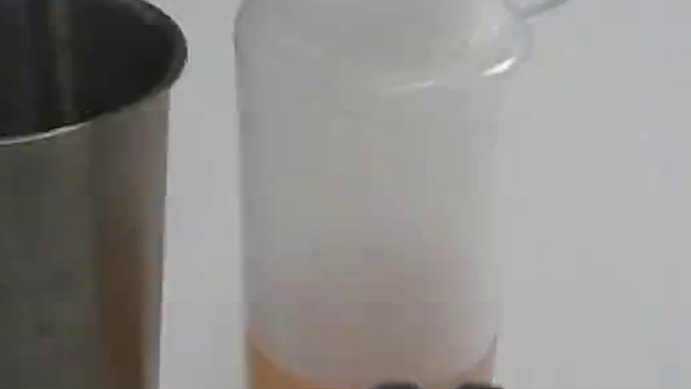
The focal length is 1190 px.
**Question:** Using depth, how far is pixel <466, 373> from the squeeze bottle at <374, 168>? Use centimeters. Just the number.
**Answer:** 7.1

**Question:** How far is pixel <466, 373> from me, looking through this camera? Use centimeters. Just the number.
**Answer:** 30.2

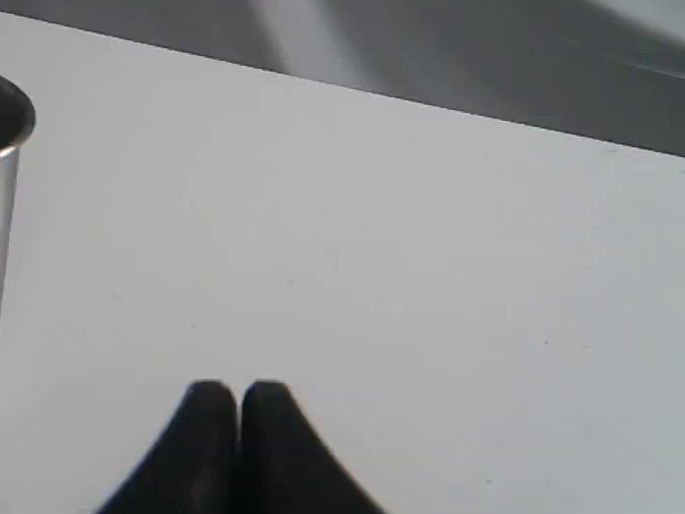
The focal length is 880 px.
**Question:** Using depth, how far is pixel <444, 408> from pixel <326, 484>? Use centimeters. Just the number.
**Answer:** 33.0

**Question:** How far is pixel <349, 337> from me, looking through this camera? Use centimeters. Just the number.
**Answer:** 43.8

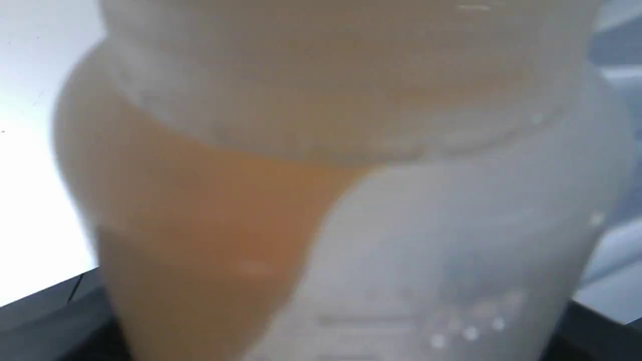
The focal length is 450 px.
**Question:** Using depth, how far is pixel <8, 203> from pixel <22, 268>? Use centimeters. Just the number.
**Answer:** 10.2

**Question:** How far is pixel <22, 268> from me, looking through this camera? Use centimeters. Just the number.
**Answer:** 41.6

